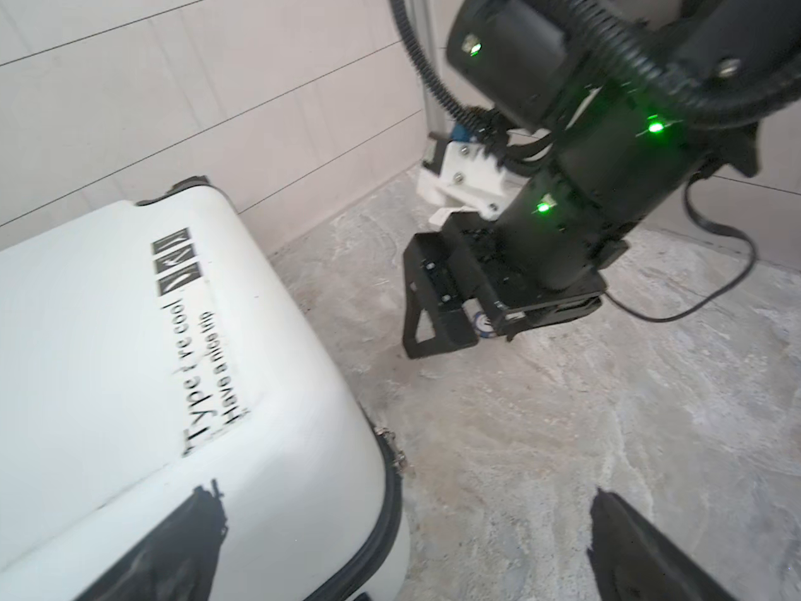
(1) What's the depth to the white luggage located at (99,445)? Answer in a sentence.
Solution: Looking through the camera, the white luggage located at (99,445) is about 0.19 m away.
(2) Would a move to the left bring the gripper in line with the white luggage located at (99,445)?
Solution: yep
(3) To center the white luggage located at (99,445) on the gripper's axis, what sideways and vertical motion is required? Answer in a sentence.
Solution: In gripper coordinates, pointing the fingers straight at the white luggage located at (99,445) calls for a shift of 0.14 m to the left and 0.06 m down.
